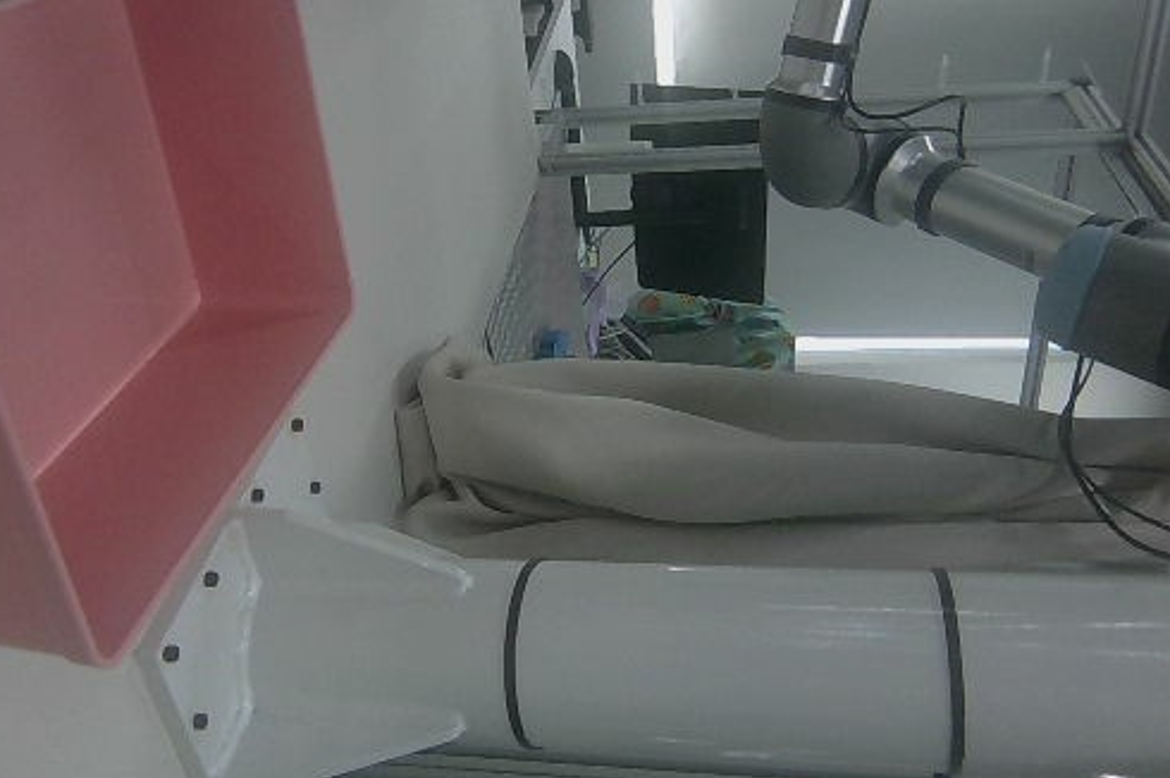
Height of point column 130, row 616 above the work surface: 4 in
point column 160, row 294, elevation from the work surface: 0 in
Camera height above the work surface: 13 in
